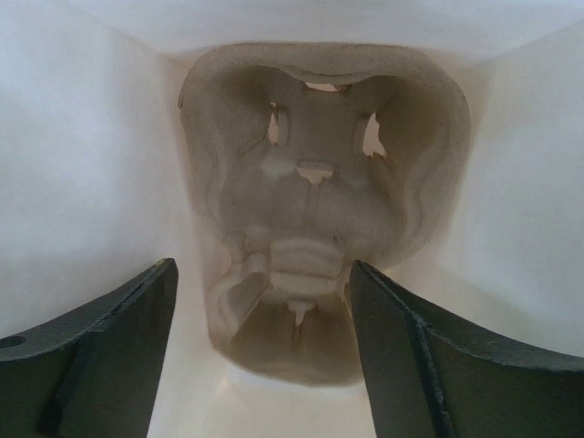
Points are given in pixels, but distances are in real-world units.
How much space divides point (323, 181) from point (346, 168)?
1.1 centimetres

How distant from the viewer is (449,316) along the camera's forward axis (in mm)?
96

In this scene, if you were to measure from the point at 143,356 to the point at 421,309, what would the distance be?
7.5 centimetres

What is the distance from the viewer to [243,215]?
0.552ft

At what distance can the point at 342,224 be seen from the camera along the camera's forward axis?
0.17m

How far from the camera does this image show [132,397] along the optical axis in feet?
0.32

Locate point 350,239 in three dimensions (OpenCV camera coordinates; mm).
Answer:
(24, 9, 168)

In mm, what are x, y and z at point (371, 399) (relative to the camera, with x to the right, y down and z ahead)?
(24, 55, 120)

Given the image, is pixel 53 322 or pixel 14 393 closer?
pixel 14 393

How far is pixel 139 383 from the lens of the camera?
102mm

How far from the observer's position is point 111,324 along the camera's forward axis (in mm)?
84

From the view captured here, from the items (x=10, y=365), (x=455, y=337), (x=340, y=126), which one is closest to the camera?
(x=10, y=365)

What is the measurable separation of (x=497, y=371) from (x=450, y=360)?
0.046ft

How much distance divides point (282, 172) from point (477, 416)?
118 millimetres

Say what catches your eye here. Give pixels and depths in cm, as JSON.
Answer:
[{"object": "pulp cup carrier", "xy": [319, 201], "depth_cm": 16.4}]

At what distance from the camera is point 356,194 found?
6.45 inches

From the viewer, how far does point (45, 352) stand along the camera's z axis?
6.0 cm

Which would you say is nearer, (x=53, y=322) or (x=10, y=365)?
(x=10, y=365)
